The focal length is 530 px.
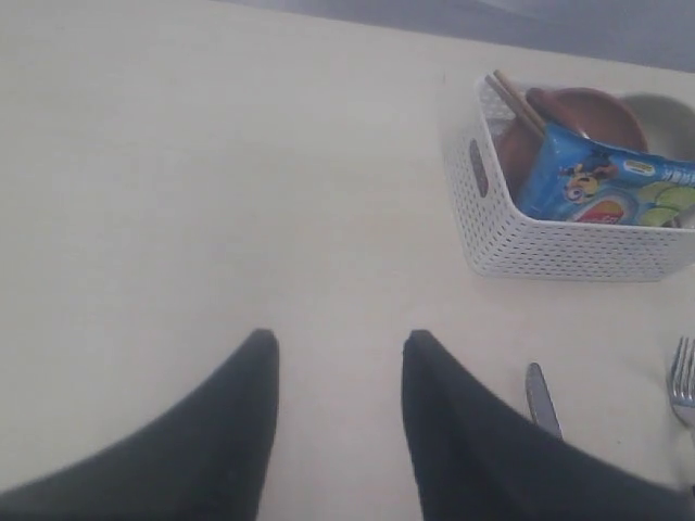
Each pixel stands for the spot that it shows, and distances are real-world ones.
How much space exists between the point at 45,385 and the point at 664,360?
46.2 centimetres

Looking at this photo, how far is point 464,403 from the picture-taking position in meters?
0.085

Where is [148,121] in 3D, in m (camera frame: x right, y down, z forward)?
(-0.174, -0.101, 0.471)

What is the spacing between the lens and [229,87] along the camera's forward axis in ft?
1.704

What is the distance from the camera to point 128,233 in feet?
1.322

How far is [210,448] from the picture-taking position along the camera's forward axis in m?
0.068

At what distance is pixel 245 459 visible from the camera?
85mm

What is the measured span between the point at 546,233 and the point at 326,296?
0.170 m

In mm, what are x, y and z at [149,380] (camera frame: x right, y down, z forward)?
(-127, 92, 346)

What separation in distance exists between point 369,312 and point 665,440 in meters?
0.241

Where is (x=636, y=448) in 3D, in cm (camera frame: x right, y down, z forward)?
(21.3, 15.6, 39.6)

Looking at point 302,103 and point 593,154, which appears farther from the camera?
point 302,103

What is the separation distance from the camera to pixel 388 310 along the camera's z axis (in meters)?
0.416

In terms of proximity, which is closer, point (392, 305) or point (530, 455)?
point (530, 455)

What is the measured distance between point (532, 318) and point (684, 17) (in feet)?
1.883

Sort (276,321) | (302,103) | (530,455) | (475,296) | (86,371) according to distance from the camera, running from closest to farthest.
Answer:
(530,455) < (86,371) < (276,321) < (475,296) < (302,103)

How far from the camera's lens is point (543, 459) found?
67mm

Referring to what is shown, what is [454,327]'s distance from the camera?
0.421m

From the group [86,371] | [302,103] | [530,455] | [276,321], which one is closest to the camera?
[530,455]

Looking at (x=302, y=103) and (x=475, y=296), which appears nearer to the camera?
(x=475, y=296)

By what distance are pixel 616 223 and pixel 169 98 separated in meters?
0.394

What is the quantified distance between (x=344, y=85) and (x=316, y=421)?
0.350 m

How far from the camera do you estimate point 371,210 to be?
47.1cm
